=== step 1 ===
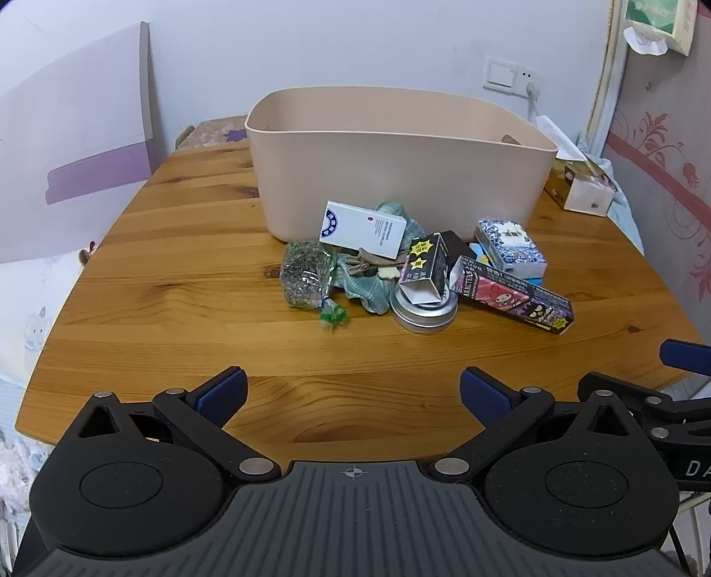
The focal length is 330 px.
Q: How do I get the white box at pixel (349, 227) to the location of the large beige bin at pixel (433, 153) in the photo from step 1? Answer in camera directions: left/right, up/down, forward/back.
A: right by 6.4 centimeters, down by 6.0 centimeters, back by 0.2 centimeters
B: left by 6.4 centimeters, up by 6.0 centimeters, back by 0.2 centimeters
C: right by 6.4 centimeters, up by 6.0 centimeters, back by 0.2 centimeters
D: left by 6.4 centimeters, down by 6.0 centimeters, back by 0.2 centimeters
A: C
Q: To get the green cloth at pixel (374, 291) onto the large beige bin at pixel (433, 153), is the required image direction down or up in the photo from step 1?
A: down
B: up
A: B
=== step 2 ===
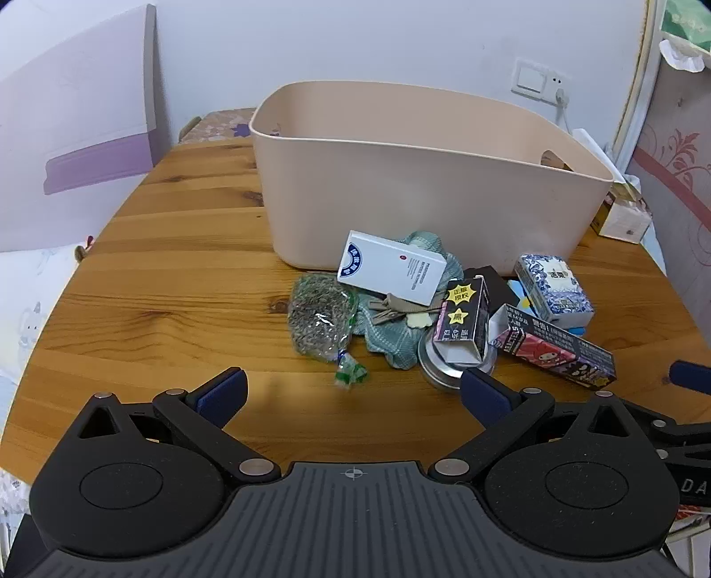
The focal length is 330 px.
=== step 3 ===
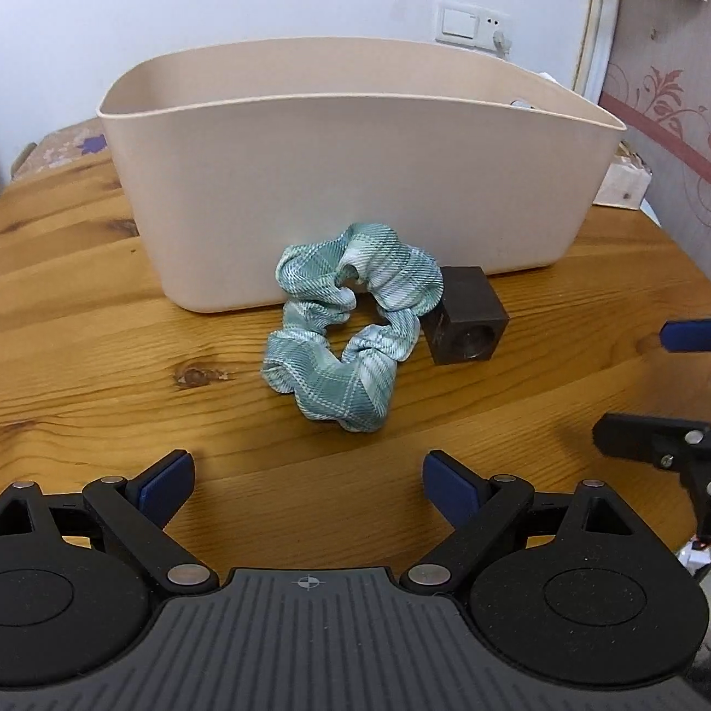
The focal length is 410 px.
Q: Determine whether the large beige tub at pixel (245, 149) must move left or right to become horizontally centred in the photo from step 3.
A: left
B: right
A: B
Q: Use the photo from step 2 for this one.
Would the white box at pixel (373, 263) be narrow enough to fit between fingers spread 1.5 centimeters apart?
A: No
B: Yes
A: A
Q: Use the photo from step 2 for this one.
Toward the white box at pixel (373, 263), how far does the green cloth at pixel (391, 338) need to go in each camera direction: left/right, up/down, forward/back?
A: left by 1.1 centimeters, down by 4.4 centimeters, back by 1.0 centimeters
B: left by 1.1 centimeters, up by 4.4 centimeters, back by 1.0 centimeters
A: B
